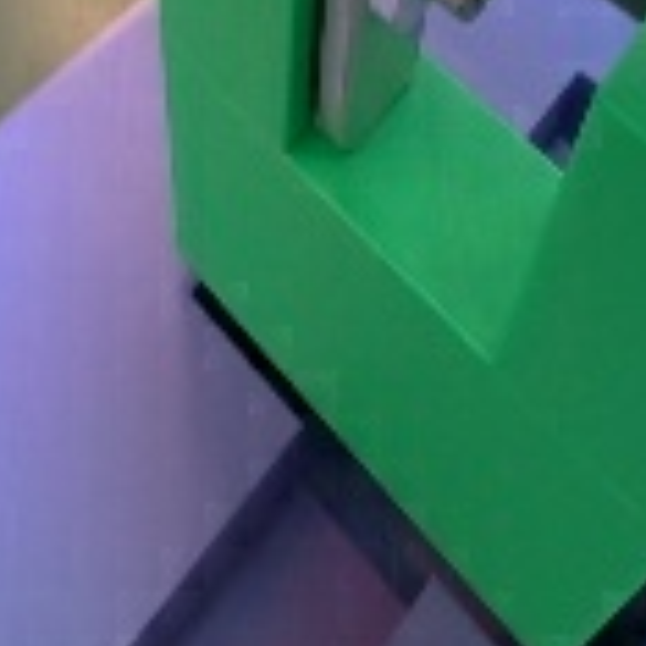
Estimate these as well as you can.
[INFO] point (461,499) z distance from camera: 16.3 centimeters
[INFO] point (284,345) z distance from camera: 18.1 centimeters
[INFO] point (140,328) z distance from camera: 19.0 centimeters
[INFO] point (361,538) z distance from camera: 19.9 centimeters
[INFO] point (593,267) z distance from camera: 10.8 centimeters
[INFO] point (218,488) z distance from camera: 17.8 centimeters
